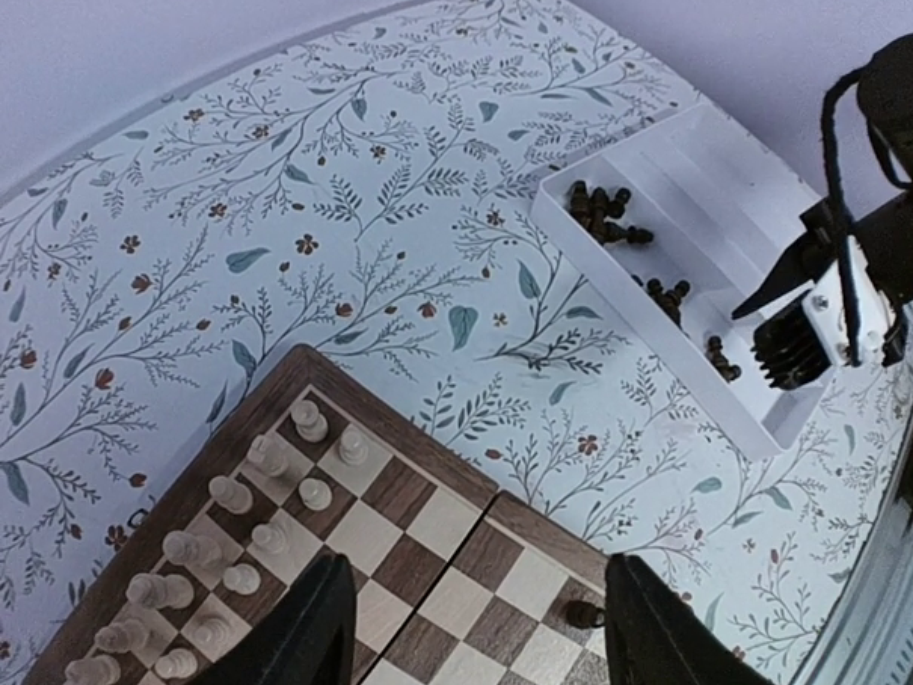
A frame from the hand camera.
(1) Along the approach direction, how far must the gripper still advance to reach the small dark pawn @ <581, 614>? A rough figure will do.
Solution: 3 inches
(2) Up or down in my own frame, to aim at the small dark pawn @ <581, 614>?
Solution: Down
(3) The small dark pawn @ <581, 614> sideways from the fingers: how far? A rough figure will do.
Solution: 2 inches right
